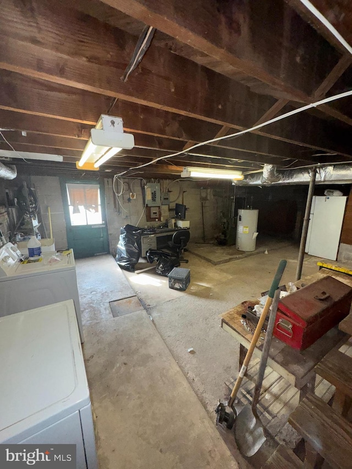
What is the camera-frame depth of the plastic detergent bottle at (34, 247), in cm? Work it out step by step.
Edge pixels: (32, 235), (35, 260)
True span across the view ~ 28.2 cm
Span in pixels = sqrt((35 - 32)**2 + (260 - 235)**2) = 25 px
Focal length ~ 190 px
Distance = focal length * true span / span in pixels = 190 * 28.2 / 25 = 214.3 cm
